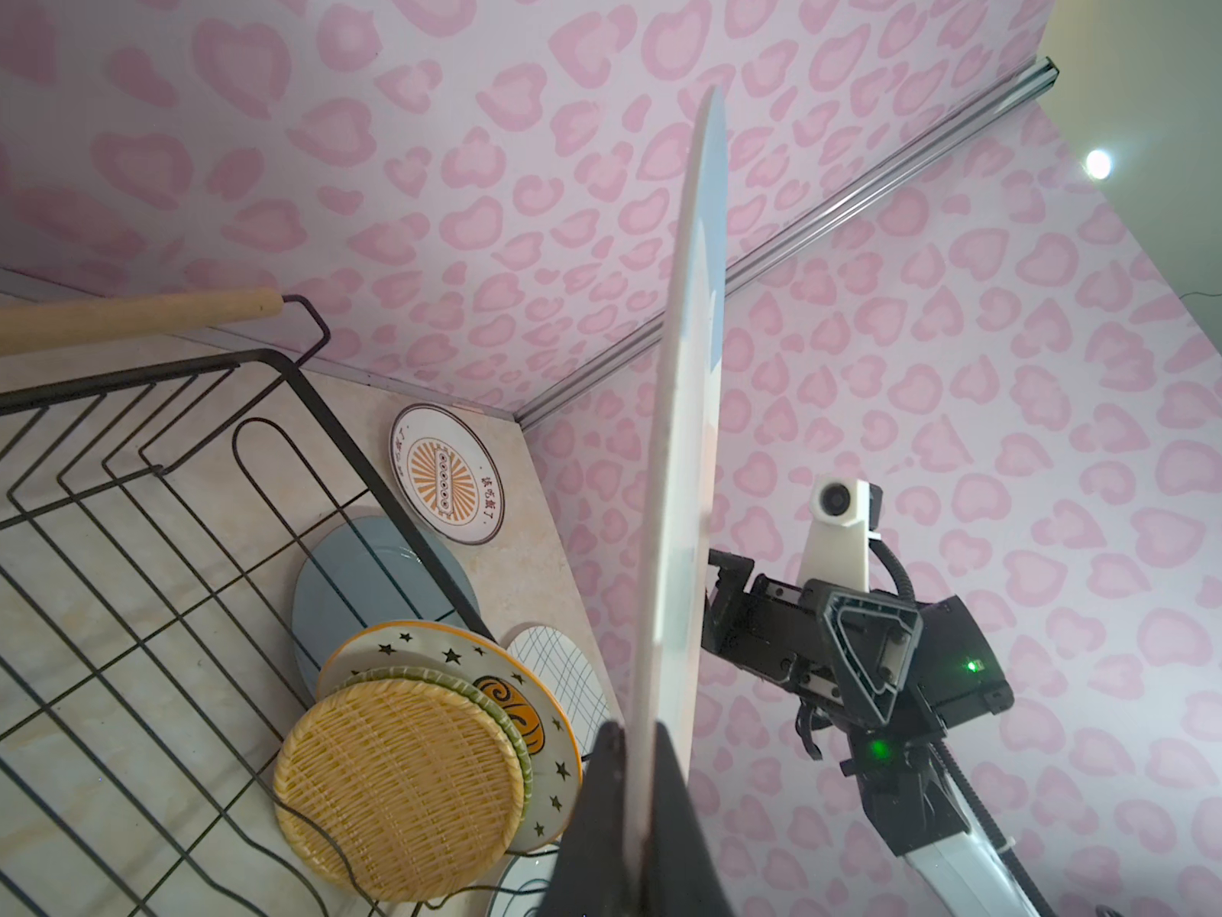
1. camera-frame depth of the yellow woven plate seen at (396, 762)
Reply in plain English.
The distance from the camera to the yellow woven plate seen at (396, 762) is 38.3 cm.
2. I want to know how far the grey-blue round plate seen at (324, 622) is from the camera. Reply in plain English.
In camera coordinates, the grey-blue round plate seen at (324, 622) has a depth of 47.4 cm.
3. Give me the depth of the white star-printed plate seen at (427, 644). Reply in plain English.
From the lens, the white star-printed plate seen at (427, 644) is about 38.2 cm away.
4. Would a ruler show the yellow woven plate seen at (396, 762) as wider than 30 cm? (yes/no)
no
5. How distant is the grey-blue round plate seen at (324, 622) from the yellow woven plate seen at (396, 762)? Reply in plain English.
The vector from the yellow woven plate seen at (396, 762) to the grey-blue round plate seen at (324, 622) has a length of 15.8 cm.
